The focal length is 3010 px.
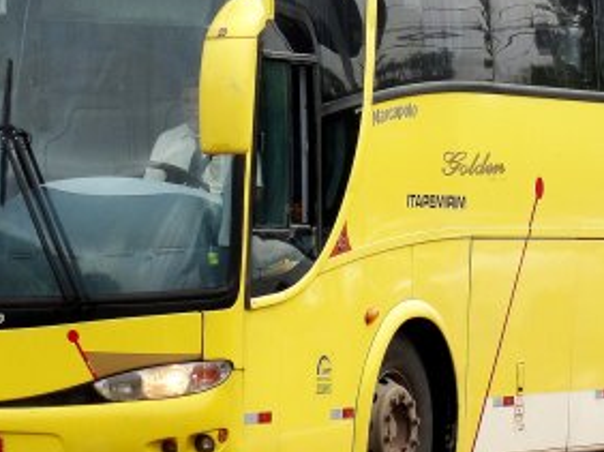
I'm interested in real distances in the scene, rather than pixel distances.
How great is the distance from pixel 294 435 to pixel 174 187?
58.4 inches

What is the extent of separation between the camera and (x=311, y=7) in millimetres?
15452

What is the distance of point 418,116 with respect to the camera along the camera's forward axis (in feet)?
54.4

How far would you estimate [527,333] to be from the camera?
17962 mm

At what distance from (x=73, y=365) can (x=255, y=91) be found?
1632mm

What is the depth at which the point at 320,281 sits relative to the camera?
15381mm

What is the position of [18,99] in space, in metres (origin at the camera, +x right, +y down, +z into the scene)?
(-1.40, -0.62, 14.82)

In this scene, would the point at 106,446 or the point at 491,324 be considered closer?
the point at 106,446

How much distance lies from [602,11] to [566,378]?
2.39 meters

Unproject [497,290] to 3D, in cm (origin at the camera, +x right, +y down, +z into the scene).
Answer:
(114, 38, 1755)

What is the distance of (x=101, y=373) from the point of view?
14.6 meters

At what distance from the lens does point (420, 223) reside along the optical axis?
16.5 m

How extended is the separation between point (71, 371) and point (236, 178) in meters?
1.23

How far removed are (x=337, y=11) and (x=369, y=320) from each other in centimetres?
164

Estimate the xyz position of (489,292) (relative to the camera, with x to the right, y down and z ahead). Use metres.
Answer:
(1.09, 0.39, 17.44)

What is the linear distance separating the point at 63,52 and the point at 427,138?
258 cm

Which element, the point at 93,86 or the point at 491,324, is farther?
the point at 491,324

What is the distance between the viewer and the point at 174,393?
14.5 m

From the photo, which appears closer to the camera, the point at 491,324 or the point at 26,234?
the point at 26,234

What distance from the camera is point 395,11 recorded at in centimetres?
1636

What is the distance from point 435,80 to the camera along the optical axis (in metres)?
16.8
